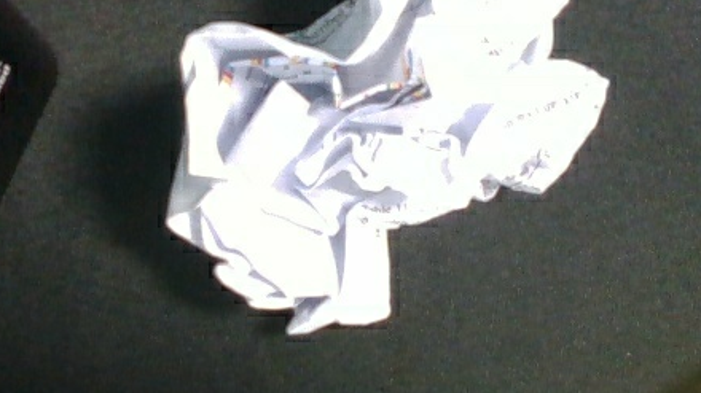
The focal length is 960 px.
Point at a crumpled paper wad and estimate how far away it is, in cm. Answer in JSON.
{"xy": [372, 139], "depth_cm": 19.0}
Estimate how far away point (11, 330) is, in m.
0.232
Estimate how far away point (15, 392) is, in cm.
23.2
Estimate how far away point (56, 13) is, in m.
0.231
